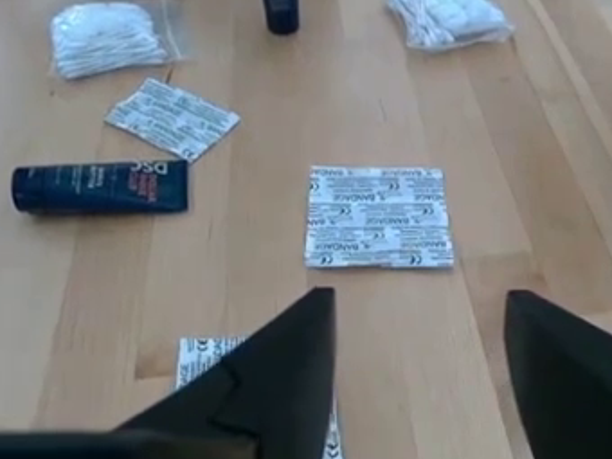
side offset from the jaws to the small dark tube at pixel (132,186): left: 6.4 in
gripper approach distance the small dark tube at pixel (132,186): 10.3 in
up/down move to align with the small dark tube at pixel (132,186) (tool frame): down: 2.2 in
